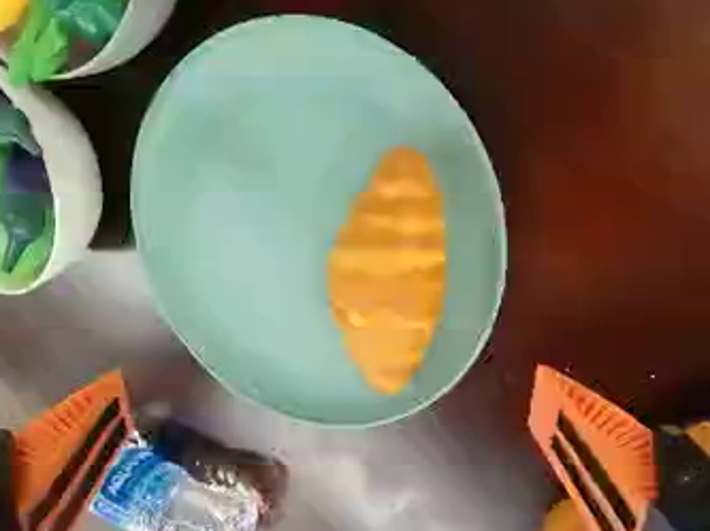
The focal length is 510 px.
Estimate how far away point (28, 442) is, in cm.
13.3
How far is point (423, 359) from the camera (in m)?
0.307
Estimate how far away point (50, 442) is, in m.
0.139
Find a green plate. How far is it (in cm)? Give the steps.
Position in the image: (263, 133)
Endpoints: (171, 73), (465, 367)
Apparent size = √((465 - 171)² + (367 - 73)²) = 416 px
Physical size ≈ 25.1 cm
Distance = focal length · physical size / apparent size = 510 · 25.1 / 416 = 30.8 cm
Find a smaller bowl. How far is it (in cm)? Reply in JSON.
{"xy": [69, 158], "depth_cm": 33.5}
